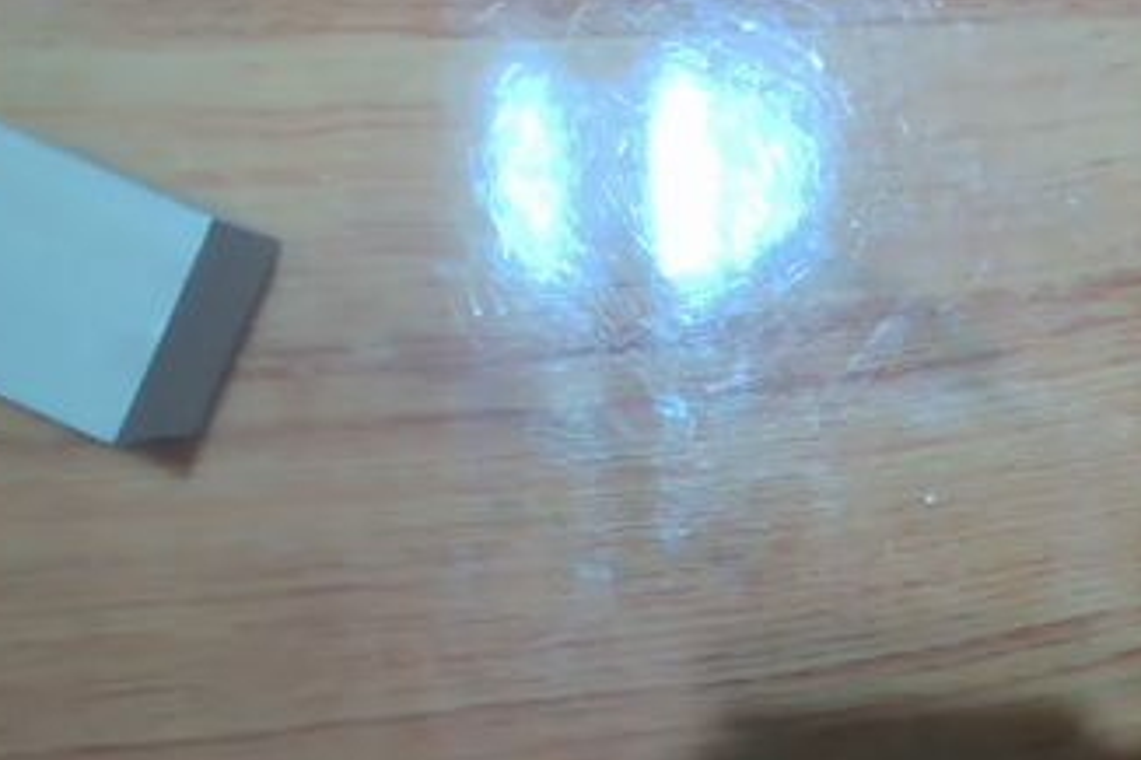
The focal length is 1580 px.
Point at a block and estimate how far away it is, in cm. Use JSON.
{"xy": [75, 295], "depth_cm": 36.6}
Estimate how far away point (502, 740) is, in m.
0.427
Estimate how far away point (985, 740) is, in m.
0.427
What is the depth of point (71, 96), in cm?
42.4
